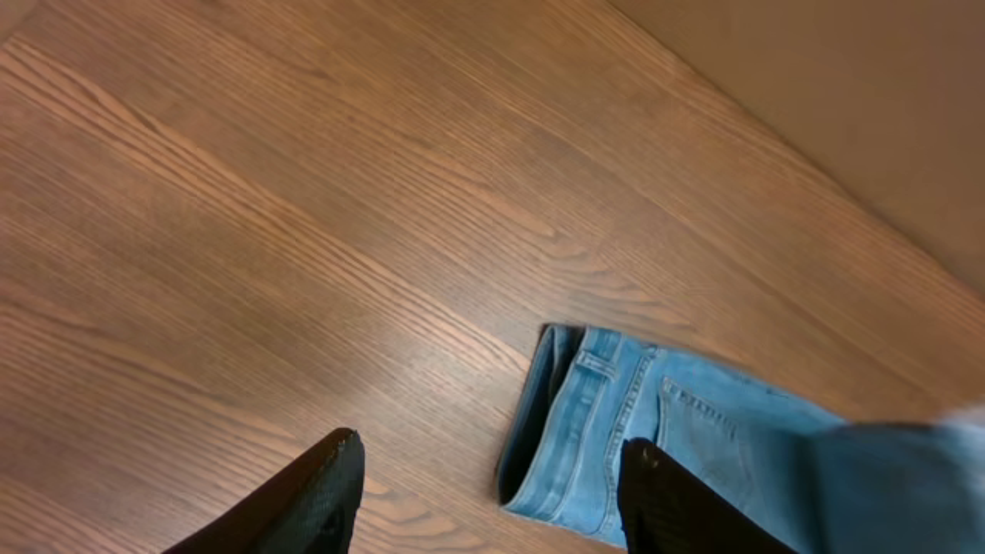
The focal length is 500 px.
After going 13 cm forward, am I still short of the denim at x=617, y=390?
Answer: yes
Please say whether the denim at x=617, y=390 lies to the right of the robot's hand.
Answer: yes
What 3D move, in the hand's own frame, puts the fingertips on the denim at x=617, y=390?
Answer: right 11.3 cm, then down 22.0 cm, then forward 29.4 cm
